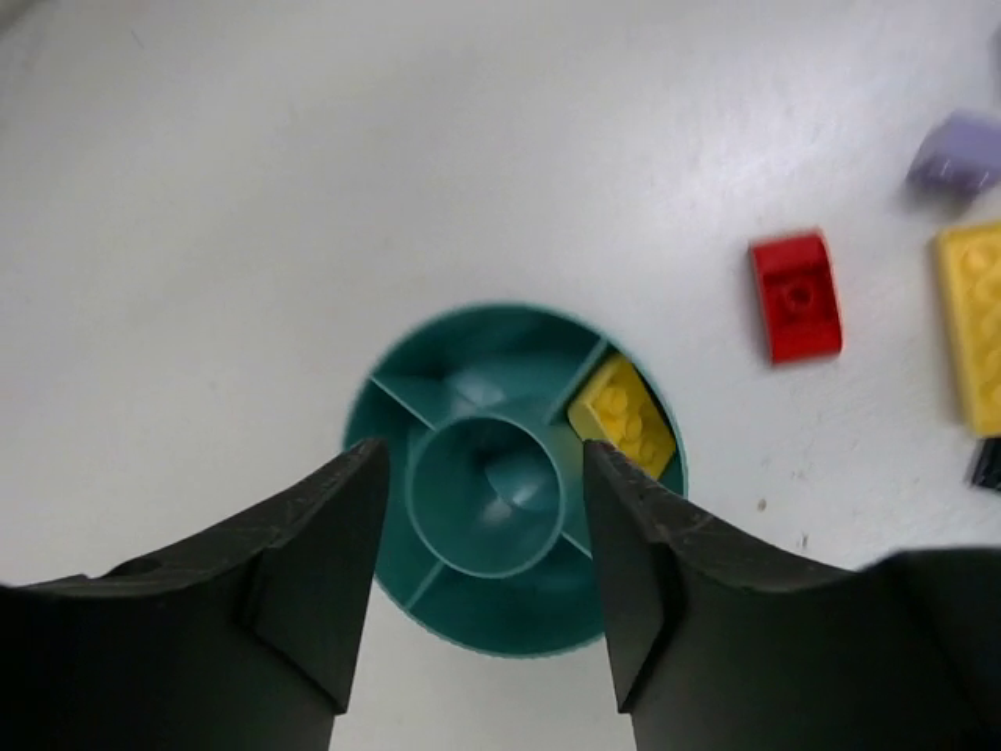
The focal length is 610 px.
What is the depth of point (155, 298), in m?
0.41
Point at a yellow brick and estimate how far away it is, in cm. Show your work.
Location: (967, 251)
Edge pixels: (968, 229), (968, 423)
Span in pixels = 423 - 229 = 194 px
Real span ≈ 8.9 cm
Distance from the camera = focal length · real span / span in pixels = 610 · 8.9 / 194 = 28.0 cm
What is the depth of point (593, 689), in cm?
34.4
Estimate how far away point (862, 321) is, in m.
0.30
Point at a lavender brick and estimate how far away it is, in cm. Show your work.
Location: (957, 157)
Edge pixels: (951, 189), (969, 113)
Span in pixels = √((969 - 951)² + (189 - 113)²) = 78 px
Real span ≈ 3.2 cm
Distance from the camera = focal length · real span / span in pixels = 610 · 3.2 / 78 = 25.0 cm
